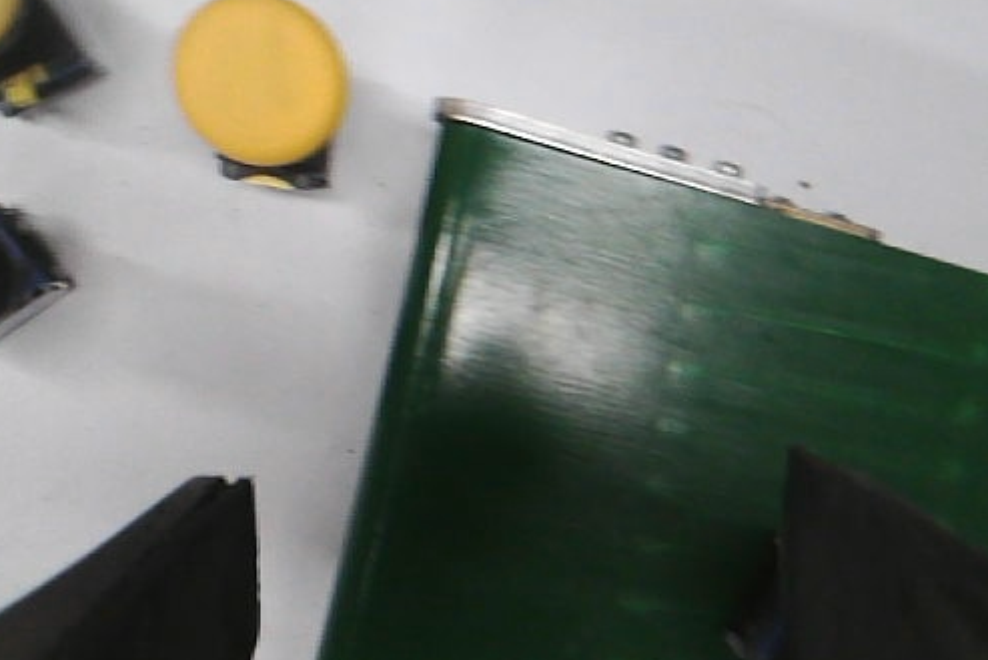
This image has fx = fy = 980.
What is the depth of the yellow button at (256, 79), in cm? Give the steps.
Actual size ≈ 3.8 cm
Edges: (175, 79), (345, 79)
Size in pixels = 345 − 175 = 170 px
Depth = focal length × actual size / size in pixels = 980 × 3.8 / 170 = 21.9 cm
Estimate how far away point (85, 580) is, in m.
0.087
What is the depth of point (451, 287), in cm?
23.5
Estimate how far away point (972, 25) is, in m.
0.325
